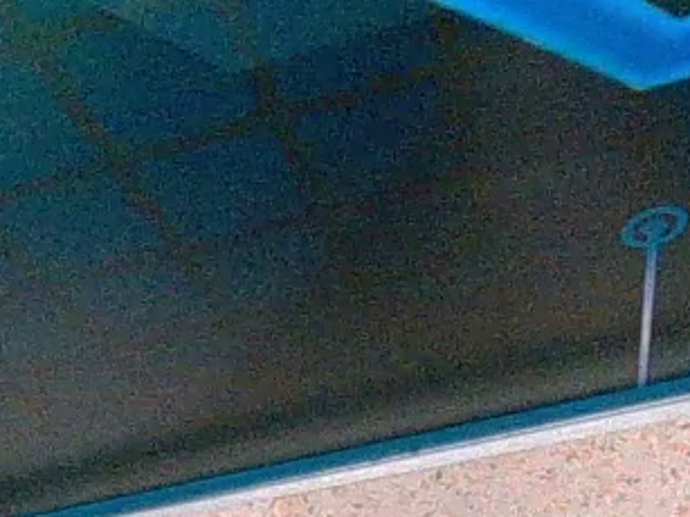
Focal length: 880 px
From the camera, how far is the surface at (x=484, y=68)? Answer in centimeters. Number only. 18.3
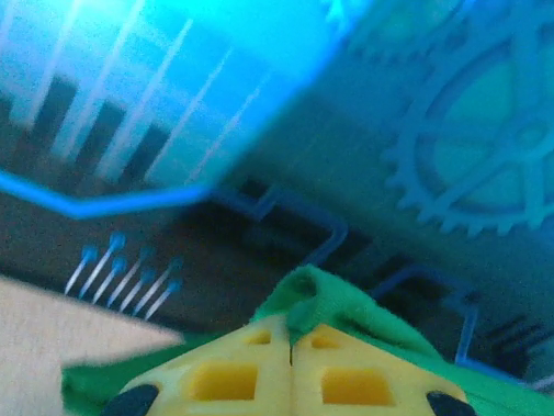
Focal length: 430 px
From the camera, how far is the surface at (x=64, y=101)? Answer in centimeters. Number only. 36.4
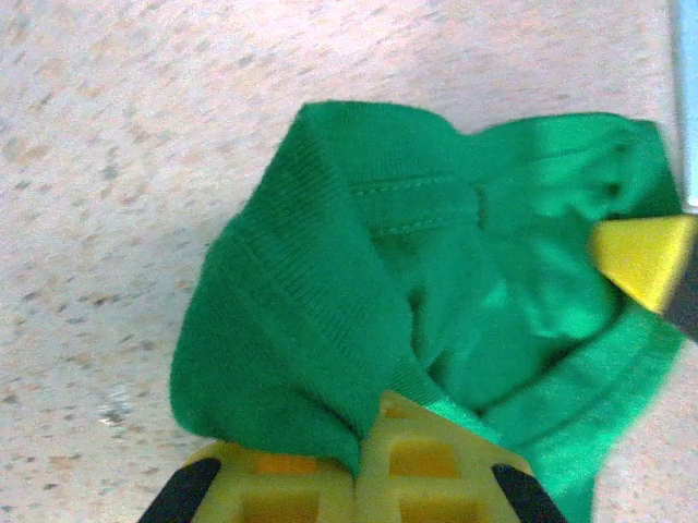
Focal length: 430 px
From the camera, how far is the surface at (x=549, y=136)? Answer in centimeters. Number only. 16.4
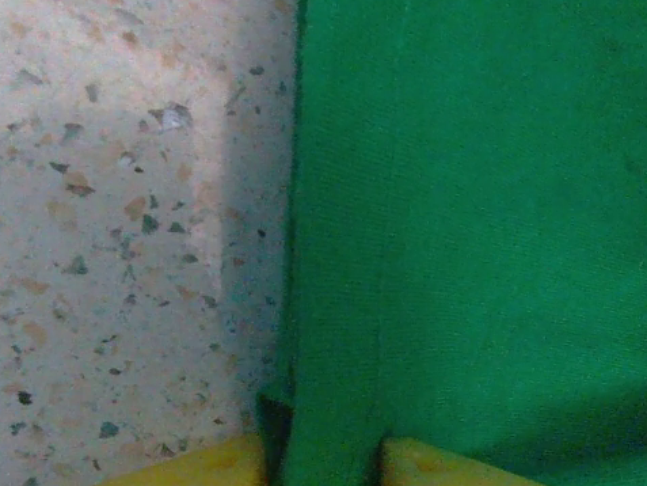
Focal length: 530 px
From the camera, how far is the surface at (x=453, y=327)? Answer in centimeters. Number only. 9.4
